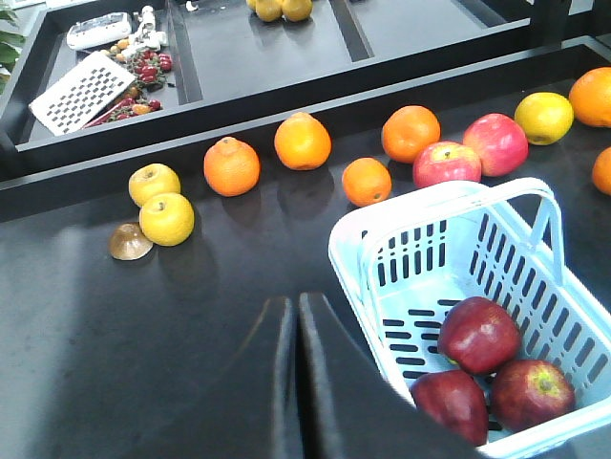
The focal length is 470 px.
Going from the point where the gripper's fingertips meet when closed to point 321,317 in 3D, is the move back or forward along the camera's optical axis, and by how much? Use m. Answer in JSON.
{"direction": "back", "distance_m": 0.019}

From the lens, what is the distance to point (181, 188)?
2.731ft

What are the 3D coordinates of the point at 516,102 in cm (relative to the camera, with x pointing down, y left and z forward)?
(-19.2, -39.8, 85.2)

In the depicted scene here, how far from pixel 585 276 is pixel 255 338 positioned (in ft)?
2.048

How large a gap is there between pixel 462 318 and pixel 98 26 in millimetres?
1178

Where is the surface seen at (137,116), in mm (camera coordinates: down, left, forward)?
(-176, 294, 892)

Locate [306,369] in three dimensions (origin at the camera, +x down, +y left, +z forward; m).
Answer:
(0.033, -0.003, 0.099)

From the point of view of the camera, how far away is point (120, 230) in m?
0.742

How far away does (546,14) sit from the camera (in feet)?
2.687

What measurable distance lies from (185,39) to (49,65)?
365 millimetres

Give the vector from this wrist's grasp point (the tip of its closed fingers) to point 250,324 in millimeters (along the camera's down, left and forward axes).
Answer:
(120, 58, 499)

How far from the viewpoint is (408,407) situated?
0.233 ft

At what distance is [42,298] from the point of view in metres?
0.706

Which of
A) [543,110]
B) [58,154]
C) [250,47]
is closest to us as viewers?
[543,110]

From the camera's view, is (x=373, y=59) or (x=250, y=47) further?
(x=250, y=47)

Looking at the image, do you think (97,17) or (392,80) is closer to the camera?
(392,80)

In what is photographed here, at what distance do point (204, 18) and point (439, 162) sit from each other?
3.019ft

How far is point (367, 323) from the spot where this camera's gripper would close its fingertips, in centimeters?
32.6

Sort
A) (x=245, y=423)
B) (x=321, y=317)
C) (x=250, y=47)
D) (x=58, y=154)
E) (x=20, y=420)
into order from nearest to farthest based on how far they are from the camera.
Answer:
(x=245, y=423) → (x=321, y=317) → (x=20, y=420) → (x=58, y=154) → (x=250, y=47)

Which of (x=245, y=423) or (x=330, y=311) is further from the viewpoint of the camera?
(x=330, y=311)

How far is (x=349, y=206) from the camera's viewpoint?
74.1cm

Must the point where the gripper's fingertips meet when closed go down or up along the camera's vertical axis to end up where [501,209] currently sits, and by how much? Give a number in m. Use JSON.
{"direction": "up", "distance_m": 0.030}

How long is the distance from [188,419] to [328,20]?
4.056 feet

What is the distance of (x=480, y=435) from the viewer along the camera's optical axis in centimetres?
44.1

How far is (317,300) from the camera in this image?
11.1 cm

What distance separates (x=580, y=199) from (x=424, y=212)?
16.51 inches

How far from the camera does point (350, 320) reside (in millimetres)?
603
